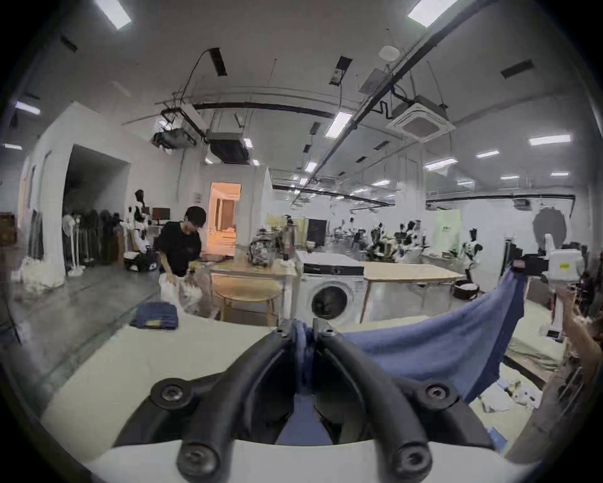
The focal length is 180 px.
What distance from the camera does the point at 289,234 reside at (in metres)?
6.144

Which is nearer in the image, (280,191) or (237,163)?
(237,163)

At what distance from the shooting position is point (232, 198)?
625.6 cm

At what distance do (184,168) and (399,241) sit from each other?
7230 mm

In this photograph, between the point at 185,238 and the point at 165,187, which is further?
the point at 165,187

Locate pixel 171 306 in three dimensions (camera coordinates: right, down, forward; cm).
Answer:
(-79.3, 38.9, 85.4)

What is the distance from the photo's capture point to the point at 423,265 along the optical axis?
7.944 ft

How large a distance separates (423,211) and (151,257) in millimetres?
8604

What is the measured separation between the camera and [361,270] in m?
1.564

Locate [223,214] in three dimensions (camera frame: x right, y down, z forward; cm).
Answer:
(-296.0, -103.4, 628.7)

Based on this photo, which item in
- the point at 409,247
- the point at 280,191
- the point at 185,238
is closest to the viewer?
the point at 185,238

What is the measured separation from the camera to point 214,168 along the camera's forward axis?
18.977 feet

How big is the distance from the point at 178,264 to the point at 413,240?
4.692 metres

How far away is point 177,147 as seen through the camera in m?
4.535

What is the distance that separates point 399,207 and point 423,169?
2046 millimetres

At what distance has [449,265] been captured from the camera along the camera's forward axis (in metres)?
3.530

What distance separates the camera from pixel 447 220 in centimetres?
406.5

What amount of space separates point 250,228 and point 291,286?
500.5cm

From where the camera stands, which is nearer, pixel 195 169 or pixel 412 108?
pixel 412 108

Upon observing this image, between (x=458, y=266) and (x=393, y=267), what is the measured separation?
111.78 inches

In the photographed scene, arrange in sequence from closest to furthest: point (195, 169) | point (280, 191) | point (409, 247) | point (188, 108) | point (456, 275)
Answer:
point (456, 275) → point (188, 108) → point (409, 247) → point (195, 169) → point (280, 191)

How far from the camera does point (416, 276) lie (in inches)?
68.64

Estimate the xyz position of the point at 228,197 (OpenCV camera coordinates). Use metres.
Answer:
(-2.743, -1.683, 6.252)
